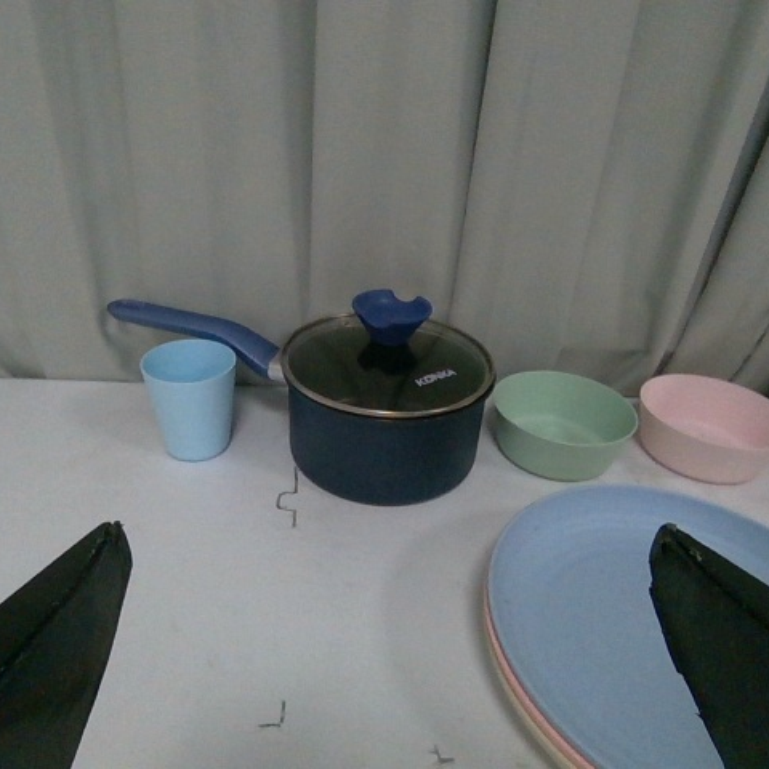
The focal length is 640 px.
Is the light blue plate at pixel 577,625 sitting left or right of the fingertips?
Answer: Going by the photo, right.
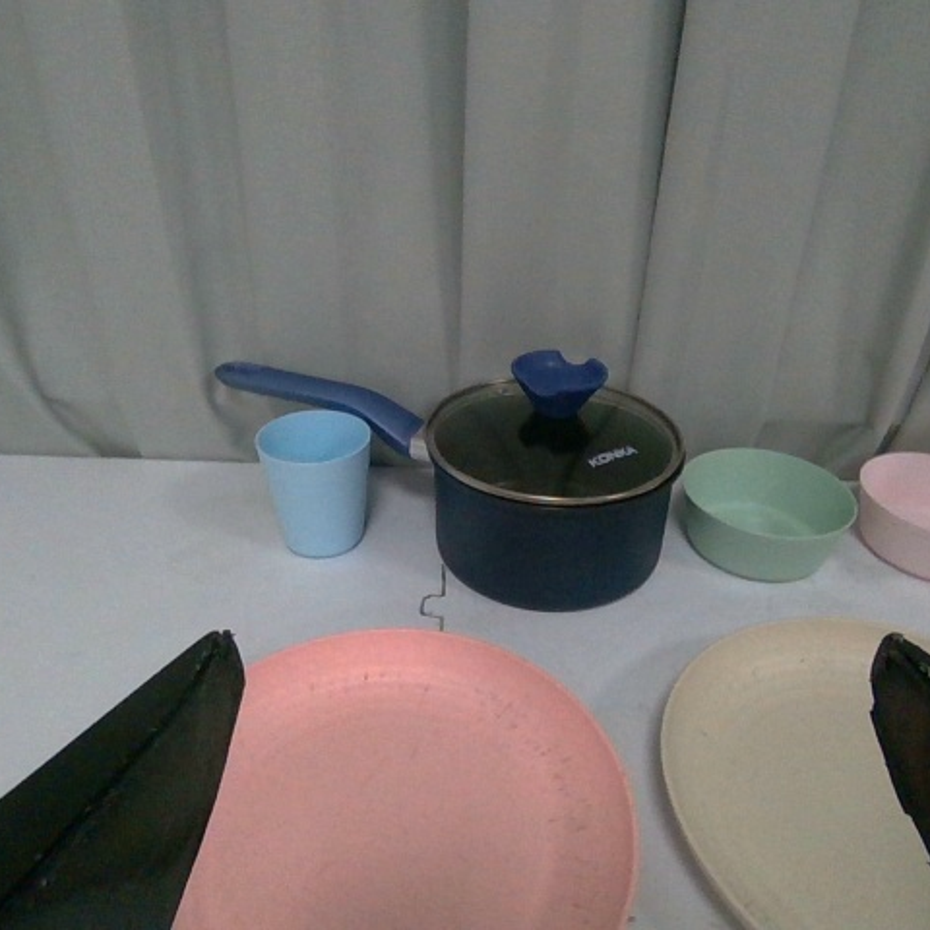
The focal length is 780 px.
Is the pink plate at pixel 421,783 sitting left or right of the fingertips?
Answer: Going by the photo, left.
